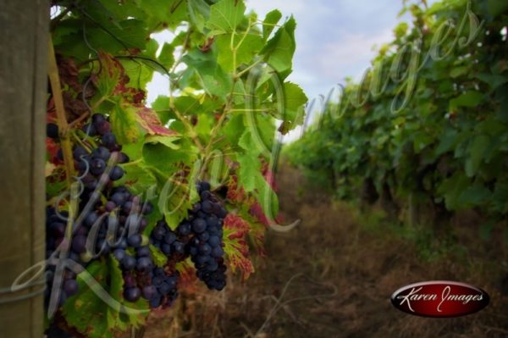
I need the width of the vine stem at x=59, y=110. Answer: The vine stem at x=59, y=110: about 0.009 metres.
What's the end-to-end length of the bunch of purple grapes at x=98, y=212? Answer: I'd say 0.212 metres.
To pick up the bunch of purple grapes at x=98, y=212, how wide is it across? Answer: Roughly 0.111 metres.
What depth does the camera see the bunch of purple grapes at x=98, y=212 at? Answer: The bunch of purple grapes at x=98, y=212 sits about 0.725 metres away.
